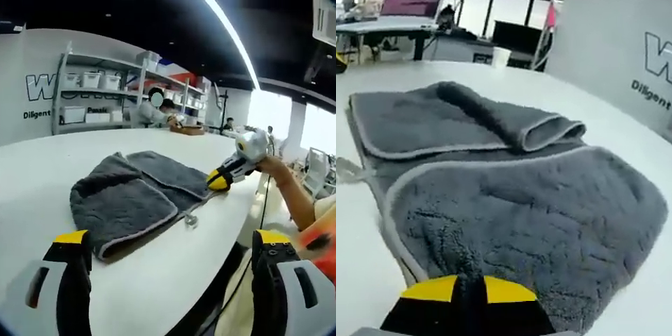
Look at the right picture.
<question>The small loop tag located at (346, 171) is how far from the camera in centimeters? Roughly is fine. Write numbers in words.</question>
<answer>Seventeen centimetres</answer>
<question>What distance separates the spot at pixel (517, 75) from the spot at pixel (630, 268) in centimeters? Roughly is fine. Write numbers in words.</question>
<answer>Eighty-one centimetres</answer>
<question>Say the depth of the spot at pixel (507, 167). Report lengths in centimeters. Roughly is fine. Write numbers in words.</question>
<answer>Twenty-three centimetres</answer>
